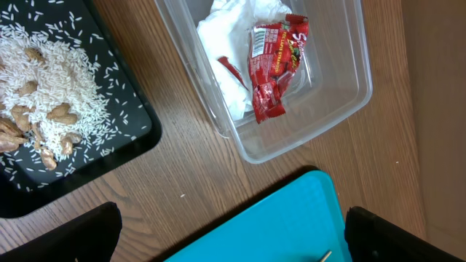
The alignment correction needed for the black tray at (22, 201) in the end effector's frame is 9.5 in to the left and 4.6 in down.
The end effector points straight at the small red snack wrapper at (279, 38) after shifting 2.0 in to the right and 1.9 in up.
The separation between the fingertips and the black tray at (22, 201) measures 11.8 in.
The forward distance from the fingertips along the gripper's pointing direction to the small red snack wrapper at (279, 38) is 8.5 in.
